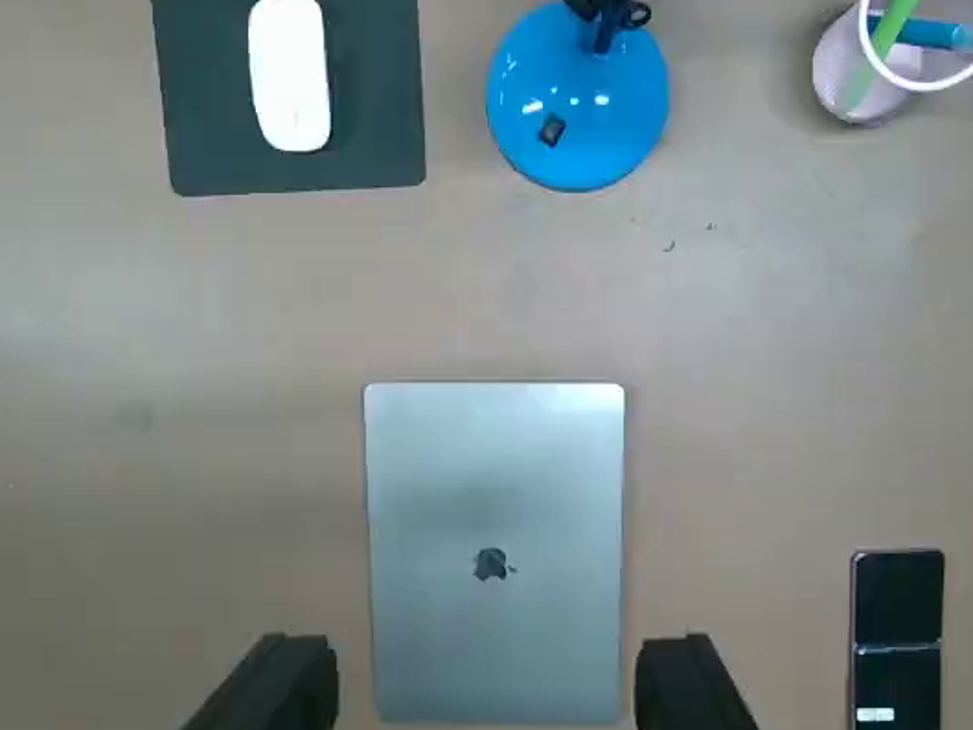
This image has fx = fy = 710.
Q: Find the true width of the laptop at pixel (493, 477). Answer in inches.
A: 8.5 inches
